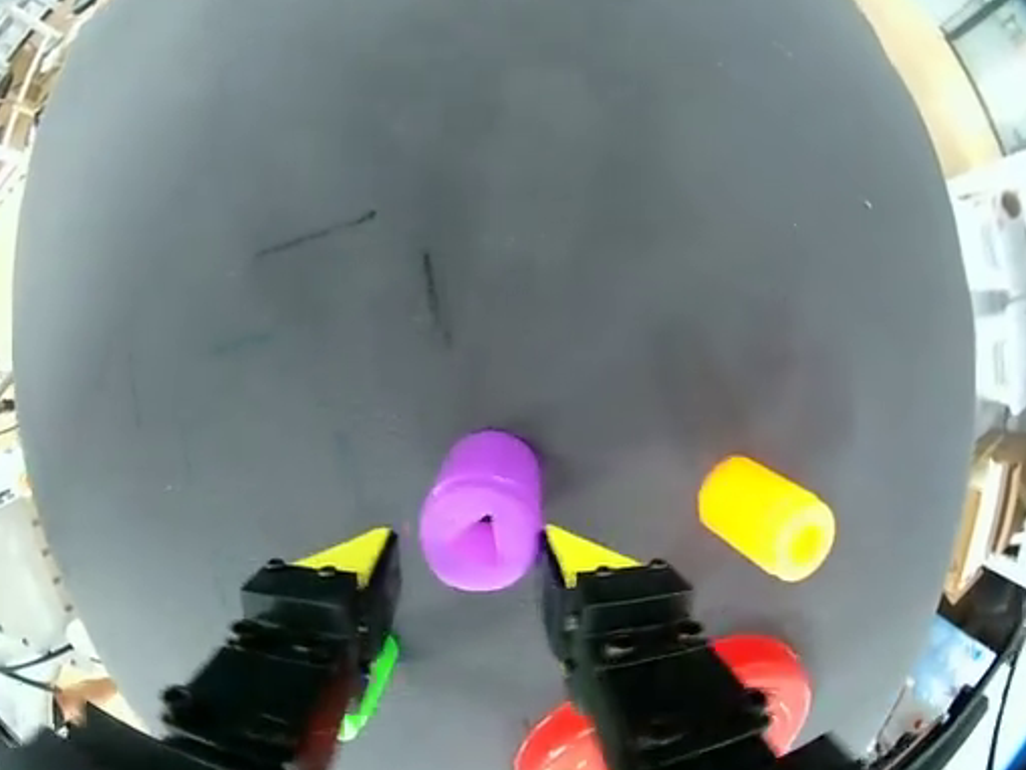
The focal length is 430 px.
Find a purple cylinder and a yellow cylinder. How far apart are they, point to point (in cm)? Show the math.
Purple cylinder: at (480, 515), depth ≈ 10.2 cm
Yellow cylinder: at (754, 508), depth ≈ 11.1 cm
Difference across the image ≈ 8.7 cm
Depth difference = 11.1 - 10.2 = 0.9 cm
Total distance = √(difference across the image² + depth difference²) = √(8.7² + 0.9²) = 8.7 cm
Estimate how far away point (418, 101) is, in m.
0.143
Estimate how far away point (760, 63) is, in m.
0.125
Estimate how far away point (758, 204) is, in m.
0.133
